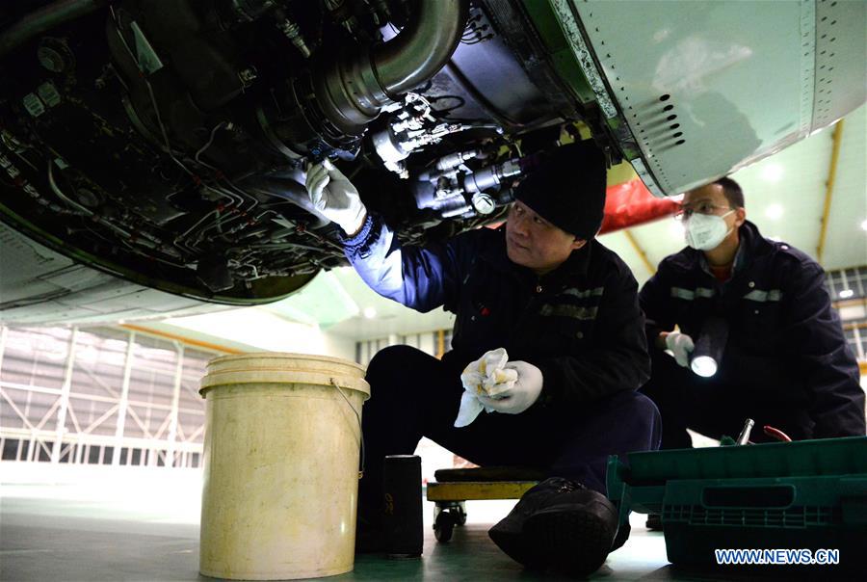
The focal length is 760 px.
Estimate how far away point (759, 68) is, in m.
1.18
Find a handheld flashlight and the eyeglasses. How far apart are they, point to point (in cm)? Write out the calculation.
Handheld flashlight: pixel (710, 347), depth ≈ 189.8 cm
Eyeglasses: pixel (699, 209), depth ≈ 197.9 cm
Gap in the image plane ≈ 35.4 cm
Depth gap = 197.9 − 189.8 = 8.1 cm
Straight-line distance = √(gap in the image plane² + depth gap²) = √(35.4² + 8.1²) = 36.3 cm
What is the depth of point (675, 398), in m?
2.00
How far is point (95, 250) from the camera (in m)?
1.84
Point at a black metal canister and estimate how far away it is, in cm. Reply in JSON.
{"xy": [403, 506], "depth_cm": 124.6}
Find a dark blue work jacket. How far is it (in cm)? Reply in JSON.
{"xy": [520, 307], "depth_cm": 155.8}
